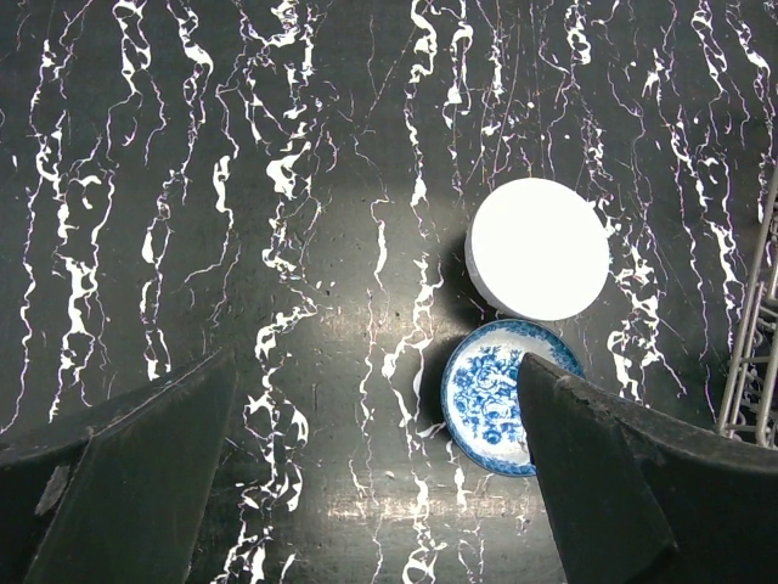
[request] How far must the fingertips go to be at the blue-and-white bowl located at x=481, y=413 (centimetres)? Leave out the unit.
[reply] 27.8
